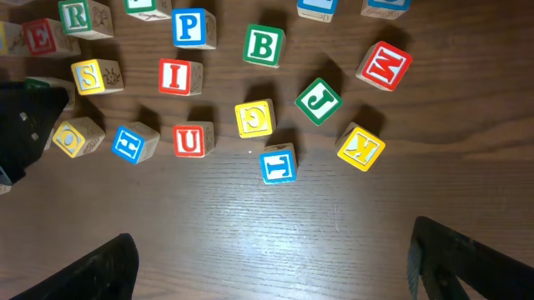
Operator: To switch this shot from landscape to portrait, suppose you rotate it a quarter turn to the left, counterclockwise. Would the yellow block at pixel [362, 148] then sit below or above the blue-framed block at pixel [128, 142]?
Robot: Above.
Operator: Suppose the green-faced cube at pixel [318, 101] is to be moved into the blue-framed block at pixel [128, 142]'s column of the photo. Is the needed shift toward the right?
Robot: No.
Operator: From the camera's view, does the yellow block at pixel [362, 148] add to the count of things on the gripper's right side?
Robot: Yes.
